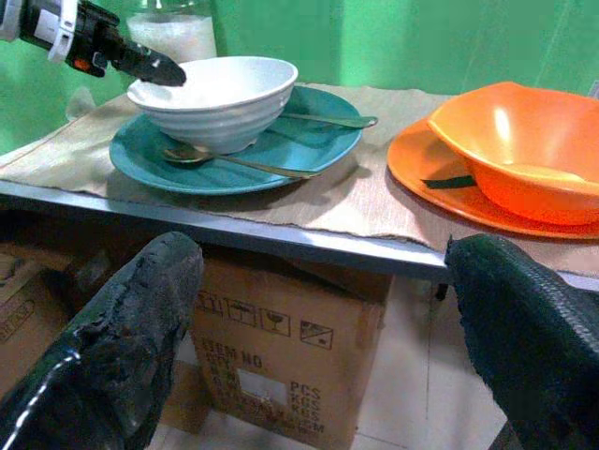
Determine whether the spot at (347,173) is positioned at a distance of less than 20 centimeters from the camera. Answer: No
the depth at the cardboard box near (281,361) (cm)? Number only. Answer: 61.3
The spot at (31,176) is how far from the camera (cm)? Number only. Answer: 36.5
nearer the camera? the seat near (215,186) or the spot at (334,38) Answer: Can't see any seat
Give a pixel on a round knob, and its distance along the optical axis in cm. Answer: Round knob not visible
